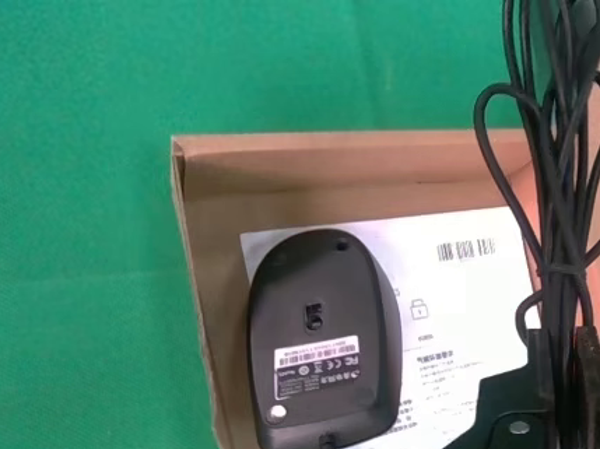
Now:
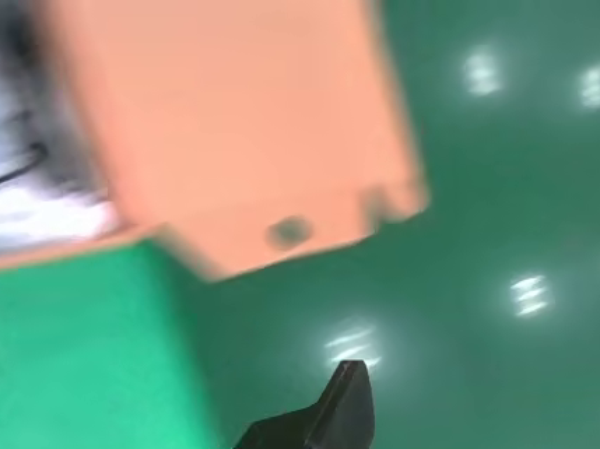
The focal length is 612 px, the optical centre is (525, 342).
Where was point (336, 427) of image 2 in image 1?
on the gripper
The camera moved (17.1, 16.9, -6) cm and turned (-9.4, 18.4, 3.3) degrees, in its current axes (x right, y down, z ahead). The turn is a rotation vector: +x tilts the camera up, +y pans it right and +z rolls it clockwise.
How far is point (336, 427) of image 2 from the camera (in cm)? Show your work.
Match in image 1: it moves with the camera, so can't triangulate
Depth ≈ 12.2 cm
